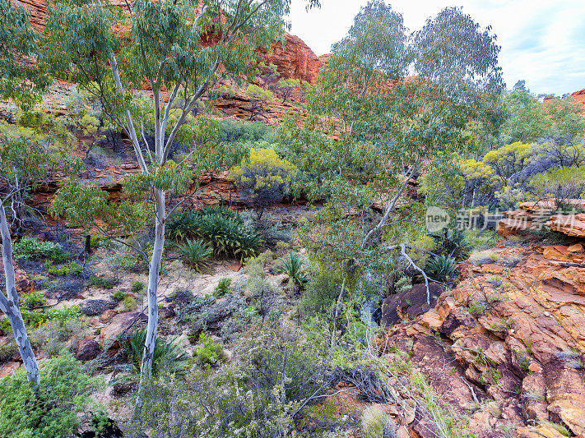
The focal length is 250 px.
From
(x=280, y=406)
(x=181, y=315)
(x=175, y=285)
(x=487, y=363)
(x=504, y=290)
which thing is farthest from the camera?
(x=175, y=285)

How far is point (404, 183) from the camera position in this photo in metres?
6.26

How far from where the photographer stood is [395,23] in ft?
24.4

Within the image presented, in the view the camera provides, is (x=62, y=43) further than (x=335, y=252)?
No

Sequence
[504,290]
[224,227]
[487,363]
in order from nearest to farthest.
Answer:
1. [487,363]
2. [504,290]
3. [224,227]

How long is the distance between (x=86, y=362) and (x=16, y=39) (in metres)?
4.98

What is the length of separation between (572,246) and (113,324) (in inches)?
395

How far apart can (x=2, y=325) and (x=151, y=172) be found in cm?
523

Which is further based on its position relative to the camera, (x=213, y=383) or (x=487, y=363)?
(x=487, y=363)

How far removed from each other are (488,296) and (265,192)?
1039cm

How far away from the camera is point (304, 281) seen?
8.95 metres

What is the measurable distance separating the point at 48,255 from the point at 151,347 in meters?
7.42

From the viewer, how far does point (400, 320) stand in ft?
22.6

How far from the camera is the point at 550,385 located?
11.6 feet

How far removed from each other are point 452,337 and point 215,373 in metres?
4.56

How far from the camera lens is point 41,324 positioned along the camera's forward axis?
5.53 m

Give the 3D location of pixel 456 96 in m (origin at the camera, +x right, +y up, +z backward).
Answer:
(4.25, 3.21, -6.90)

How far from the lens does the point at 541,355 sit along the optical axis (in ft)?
13.0

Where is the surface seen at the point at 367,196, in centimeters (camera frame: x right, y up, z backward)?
(180, 54, -633)

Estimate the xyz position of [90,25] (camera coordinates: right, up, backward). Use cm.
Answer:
(-294, 281, -351)

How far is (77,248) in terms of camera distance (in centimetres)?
939

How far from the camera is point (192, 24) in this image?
441 cm

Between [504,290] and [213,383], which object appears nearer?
[213,383]
